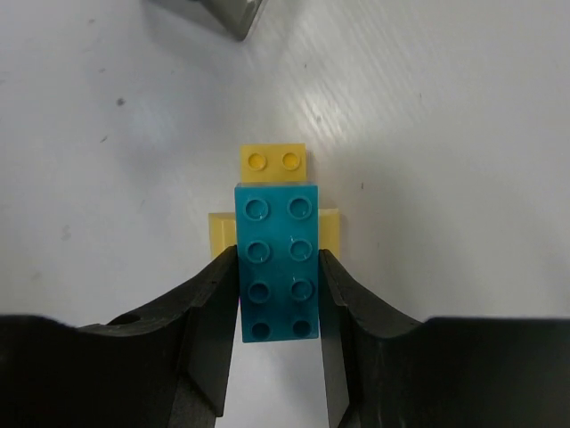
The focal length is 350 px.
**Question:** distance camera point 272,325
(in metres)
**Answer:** 0.133 m

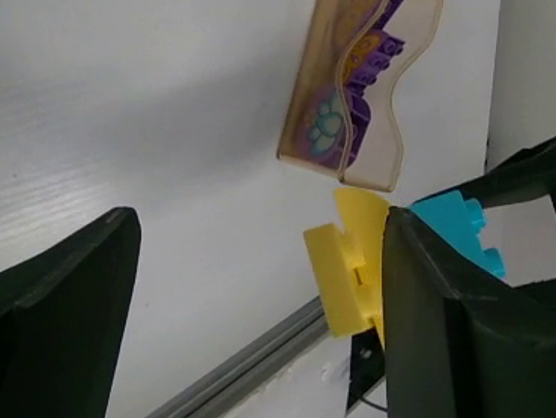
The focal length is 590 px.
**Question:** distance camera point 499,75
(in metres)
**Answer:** 0.795 m

